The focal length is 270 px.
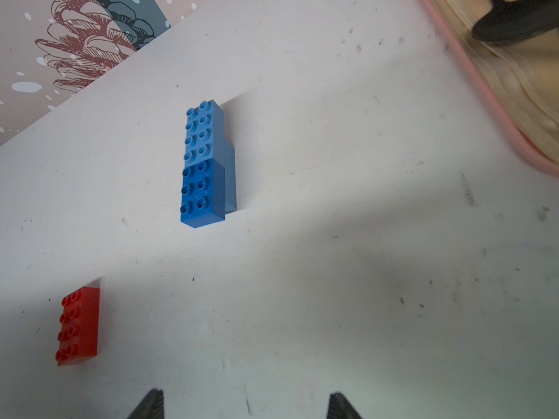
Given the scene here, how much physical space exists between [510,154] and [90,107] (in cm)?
46.5

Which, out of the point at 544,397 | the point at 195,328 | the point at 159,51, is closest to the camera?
the point at 544,397

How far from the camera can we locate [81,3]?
337 millimetres

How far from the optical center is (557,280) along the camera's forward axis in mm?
145

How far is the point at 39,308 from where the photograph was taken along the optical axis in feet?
0.989

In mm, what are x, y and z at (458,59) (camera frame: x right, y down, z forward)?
(110, -88, 180)

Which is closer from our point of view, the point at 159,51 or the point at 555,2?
the point at 555,2

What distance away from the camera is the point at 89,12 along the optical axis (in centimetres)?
34.7

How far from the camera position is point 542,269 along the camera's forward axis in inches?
5.82

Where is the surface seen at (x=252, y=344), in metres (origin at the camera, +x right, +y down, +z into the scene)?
(-0.021, 0.089, 0.192)

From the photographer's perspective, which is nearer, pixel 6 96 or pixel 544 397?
pixel 544 397

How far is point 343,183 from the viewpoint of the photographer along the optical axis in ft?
0.627

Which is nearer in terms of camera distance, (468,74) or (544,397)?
(544,397)

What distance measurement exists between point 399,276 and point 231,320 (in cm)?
11.9

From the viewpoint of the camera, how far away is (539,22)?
15.9 centimetres

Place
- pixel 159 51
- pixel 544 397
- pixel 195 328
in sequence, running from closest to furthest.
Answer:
pixel 544 397
pixel 195 328
pixel 159 51

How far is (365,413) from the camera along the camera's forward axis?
0.528 feet

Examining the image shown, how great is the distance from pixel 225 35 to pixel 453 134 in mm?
229

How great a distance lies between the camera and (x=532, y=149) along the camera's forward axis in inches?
6.14

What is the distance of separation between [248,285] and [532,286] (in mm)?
156

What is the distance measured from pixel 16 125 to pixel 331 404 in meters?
0.755

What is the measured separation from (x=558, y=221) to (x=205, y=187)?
0.196m

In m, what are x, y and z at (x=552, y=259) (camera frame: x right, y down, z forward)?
(0.129, 0.022, 0.147)
